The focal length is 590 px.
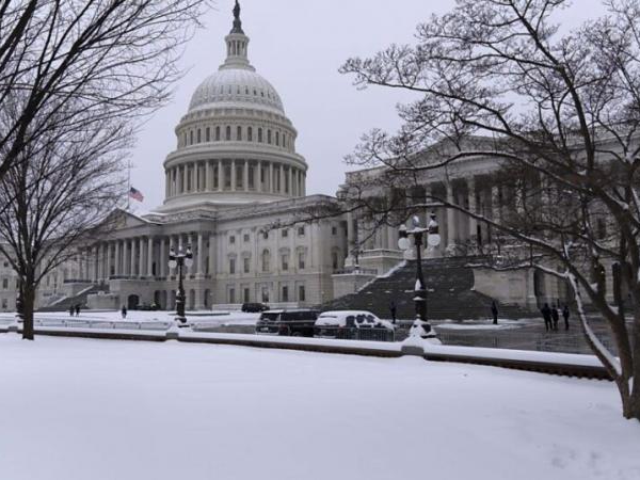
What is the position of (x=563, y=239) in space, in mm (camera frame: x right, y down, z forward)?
(4502, -10, 10842)

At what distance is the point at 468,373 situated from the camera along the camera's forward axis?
14.6 metres

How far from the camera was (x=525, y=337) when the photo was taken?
82.0 ft

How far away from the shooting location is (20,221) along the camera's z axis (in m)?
27.1

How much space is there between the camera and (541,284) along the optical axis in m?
53.4

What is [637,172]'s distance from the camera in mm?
11137

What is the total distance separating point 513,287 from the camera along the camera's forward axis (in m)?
45.5

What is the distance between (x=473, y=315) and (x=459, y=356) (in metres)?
25.8

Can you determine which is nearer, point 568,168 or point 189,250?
point 568,168

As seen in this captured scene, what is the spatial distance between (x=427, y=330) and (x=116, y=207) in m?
22.4

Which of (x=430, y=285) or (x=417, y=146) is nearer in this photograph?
(x=417, y=146)

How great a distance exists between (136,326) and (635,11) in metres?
30.1

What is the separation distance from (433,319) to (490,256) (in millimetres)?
28392

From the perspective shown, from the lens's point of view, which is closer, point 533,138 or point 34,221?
point 533,138

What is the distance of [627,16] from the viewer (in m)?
10.7

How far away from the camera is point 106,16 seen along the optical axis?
9.15m

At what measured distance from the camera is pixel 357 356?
63.1 ft

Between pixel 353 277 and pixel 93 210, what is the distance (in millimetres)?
32151

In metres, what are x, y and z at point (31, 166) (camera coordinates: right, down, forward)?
(-12.09, -3.06, 25.23)

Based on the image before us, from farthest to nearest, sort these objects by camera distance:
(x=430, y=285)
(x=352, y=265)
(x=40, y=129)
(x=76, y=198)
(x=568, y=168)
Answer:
1. (x=352, y=265)
2. (x=430, y=285)
3. (x=76, y=198)
4. (x=40, y=129)
5. (x=568, y=168)

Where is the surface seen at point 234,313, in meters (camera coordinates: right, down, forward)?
(-9.61, 8.20, 66.85)

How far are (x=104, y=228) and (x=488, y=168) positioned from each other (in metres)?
35.5

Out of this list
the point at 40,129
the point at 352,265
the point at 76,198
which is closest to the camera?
the point at 40,129
